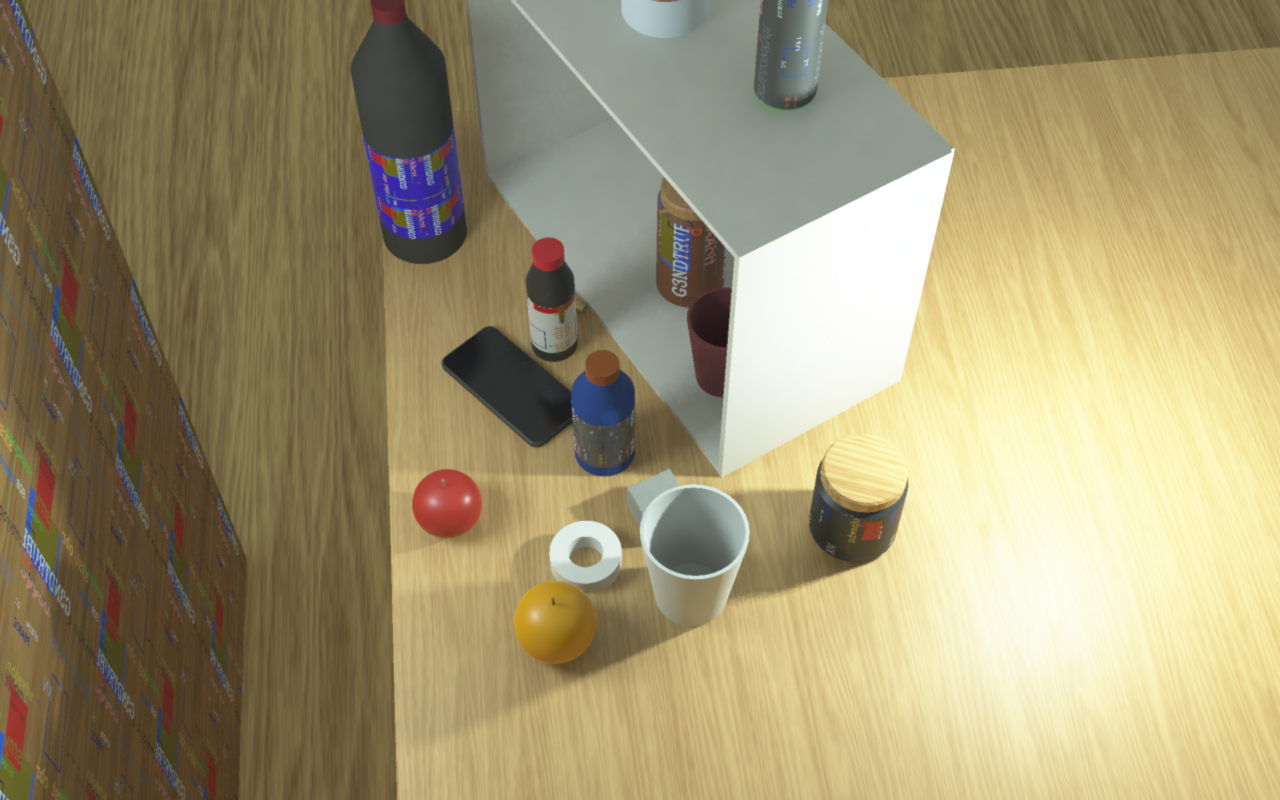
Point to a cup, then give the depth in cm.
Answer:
(693, 547), 141.5 cm

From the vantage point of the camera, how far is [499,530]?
1.46 metres

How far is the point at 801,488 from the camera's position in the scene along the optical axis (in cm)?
148.4

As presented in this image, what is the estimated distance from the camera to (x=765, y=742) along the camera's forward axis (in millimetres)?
1338

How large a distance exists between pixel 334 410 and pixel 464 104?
0.75m

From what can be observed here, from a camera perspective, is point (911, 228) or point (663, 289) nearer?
point (911, 228)

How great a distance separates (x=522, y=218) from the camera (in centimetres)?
166.8

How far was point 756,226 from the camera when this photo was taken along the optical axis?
125.1 centimetres

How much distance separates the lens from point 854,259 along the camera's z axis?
133.4 cm

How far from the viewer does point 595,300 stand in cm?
160.5

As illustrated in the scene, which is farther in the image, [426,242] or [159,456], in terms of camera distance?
[159,456]

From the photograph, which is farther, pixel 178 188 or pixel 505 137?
pixel 178 188

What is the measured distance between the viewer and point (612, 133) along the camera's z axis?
5.709ft

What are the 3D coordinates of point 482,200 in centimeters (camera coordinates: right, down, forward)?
(-16.8, -21.3, 169.1)

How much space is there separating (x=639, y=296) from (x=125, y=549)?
672 mm

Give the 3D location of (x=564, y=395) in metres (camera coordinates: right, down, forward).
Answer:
(-0.073, -0.004, 1.534)

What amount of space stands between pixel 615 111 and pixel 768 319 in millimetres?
215

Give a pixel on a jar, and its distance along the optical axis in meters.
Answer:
(858,497), 1.361 meters

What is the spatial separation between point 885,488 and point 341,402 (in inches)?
59.49
